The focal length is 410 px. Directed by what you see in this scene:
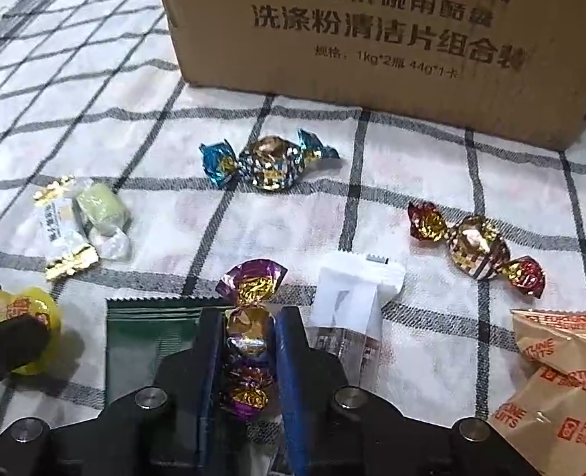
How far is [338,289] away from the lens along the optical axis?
14.9 cm

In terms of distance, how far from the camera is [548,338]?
4.59 inches

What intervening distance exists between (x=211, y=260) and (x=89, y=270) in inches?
2.21

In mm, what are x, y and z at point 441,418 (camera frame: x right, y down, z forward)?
(54, 65, 132)

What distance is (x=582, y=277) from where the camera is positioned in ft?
0.52

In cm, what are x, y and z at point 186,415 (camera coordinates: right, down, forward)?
(-2.1, 3.6, 7.6)

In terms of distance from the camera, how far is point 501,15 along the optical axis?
144mm

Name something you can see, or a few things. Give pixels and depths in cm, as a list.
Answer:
- purple candy [247,330]: 11.9 cm

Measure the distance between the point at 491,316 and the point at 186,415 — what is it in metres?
0.13

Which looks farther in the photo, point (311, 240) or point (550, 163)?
point (550, 163)

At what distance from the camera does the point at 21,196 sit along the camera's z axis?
193 millimetres

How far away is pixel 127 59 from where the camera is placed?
26.0cm

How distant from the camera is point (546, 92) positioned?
16.9 centimetres

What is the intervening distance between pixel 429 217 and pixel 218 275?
91 mm

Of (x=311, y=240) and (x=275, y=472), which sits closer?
(x=275, y=472)

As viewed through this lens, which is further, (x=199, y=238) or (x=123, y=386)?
(x=199, y=238)

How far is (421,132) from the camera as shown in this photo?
0.21 m

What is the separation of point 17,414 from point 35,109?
0.680ft
